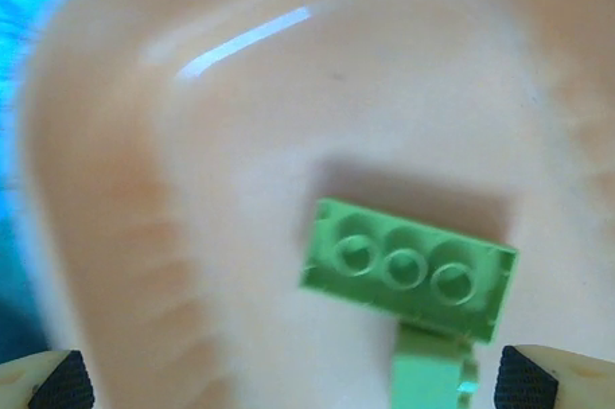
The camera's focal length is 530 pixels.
The remaining forward travel before the fingers are even with the green brick at (435, 277) is 2.7 inches.
The side-to-side move that centers the gripper on the green brick at (435, 277) is 1.8 inches right.
